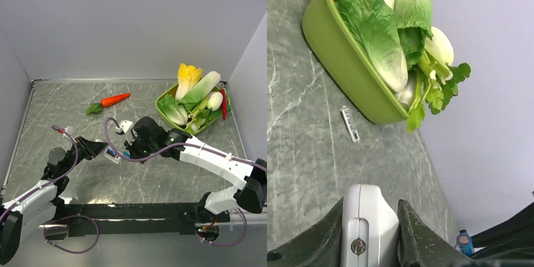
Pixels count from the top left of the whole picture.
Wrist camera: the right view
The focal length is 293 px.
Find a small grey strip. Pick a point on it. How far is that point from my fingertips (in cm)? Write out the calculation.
Where the fingertips would meet: at (378, 205), depth ~ 14.9 cm
Small grey strip: at (349, 124), depth ~ 47.9 cm
Ahead = object depth - fingertip depth = 47.9 - 14.9 = 33.0 cm
Right of the fingertips ~ -6.0 cm
Down from the fingertips ~ -9.3 cm
Straight-line distance = sqrt(ahead**2 + right**2 + down**2) = sqrt(33.0**2 + (-6.0)**2 + (-9.3)**2) = 34.8 cm
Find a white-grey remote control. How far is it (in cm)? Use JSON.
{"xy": [367, 250], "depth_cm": 9.9}
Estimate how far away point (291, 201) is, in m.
0.32
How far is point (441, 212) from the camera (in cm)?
72.5
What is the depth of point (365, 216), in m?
0.10
